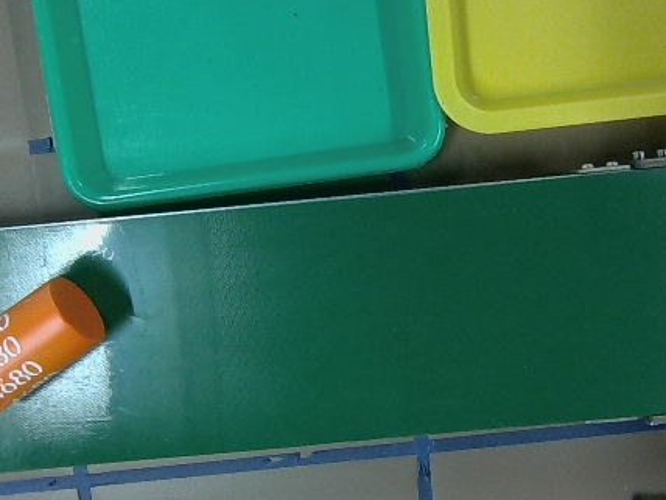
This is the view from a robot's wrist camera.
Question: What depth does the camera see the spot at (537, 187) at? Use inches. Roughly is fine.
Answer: It's 17 in away.

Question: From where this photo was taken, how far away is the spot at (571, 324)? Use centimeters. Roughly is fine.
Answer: Approximately 43 cm.

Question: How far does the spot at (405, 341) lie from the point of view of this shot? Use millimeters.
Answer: It's 432 mm away.

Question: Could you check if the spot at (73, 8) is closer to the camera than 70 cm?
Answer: Yes.

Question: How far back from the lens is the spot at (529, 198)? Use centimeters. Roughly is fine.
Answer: 42 cm or so.

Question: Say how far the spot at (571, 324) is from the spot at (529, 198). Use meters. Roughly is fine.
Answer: Around 0.08 m.

